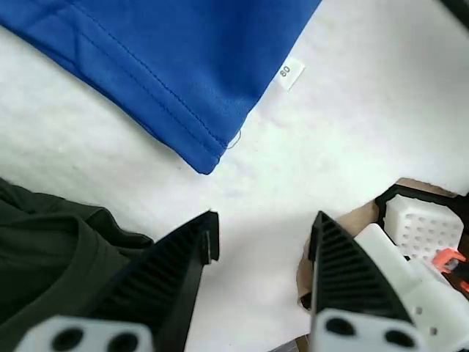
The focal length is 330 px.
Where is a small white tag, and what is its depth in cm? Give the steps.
Pixel: (291, 72)
Opposite edges: (281, 85), (297, 61)
Size in the image = sqrt((297 - 281)^2 + (85 - 61)^2) = 29 px
True size: about 1.4 cm
Distance from the camera = focal length * true size / size in the image = 330 * 1.4 / 29 = 15.9 cm
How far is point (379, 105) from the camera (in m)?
0.188
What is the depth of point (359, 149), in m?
0.201
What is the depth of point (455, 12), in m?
0.167
